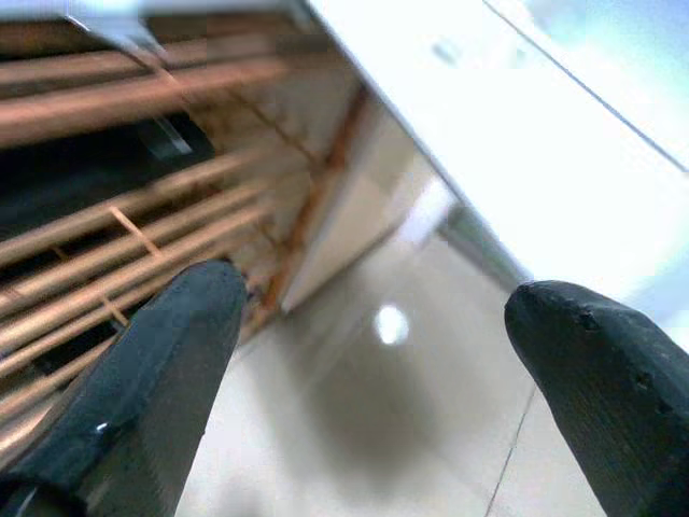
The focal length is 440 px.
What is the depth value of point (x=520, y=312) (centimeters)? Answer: 9.7 centimeters
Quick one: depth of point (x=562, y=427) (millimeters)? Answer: 83 millimeters
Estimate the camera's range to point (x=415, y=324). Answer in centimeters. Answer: 101.1 centimeters
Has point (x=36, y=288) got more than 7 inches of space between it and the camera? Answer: yes
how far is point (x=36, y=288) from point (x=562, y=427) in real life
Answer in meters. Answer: 0.367 meters
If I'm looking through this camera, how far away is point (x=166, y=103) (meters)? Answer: 0.273 meters
